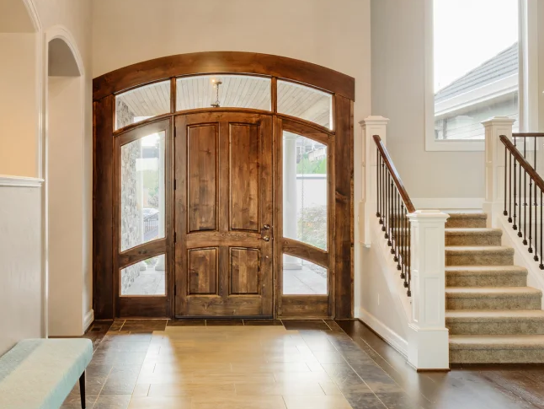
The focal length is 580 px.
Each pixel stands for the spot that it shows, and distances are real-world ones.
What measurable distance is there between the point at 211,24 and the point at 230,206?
6.86ft

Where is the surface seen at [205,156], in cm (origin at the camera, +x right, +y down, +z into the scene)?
(-77, -55, 662)

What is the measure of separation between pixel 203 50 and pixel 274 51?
819 millimetres

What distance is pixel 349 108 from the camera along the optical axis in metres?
6.77

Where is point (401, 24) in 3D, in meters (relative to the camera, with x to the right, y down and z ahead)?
(1.71, -2.38, 7.83)

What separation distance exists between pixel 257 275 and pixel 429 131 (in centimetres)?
309

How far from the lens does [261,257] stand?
6641mm

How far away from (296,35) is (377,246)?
2.60 metres

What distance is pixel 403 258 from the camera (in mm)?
5473

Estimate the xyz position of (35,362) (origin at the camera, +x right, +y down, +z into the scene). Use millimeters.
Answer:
(-1311, 874, 3162)

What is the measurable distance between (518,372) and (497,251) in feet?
5.10

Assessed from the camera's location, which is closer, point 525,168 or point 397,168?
point 525,168

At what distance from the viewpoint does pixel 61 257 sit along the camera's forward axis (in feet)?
19.0

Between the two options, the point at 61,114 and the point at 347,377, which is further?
the point at 61,114

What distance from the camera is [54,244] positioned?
19.0ft

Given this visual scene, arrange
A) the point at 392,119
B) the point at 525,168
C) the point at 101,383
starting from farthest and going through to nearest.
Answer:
the point at 392,119 > the point at 525,168 > the point at 101,383

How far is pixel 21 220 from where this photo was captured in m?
3.72

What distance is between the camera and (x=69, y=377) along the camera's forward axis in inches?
122

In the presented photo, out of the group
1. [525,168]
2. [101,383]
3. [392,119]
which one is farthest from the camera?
[392,119]

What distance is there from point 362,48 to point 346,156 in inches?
50.0

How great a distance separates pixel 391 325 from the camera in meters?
5.56

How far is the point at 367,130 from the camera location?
6.52 metres

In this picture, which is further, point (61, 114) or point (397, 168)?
point (397, 168)
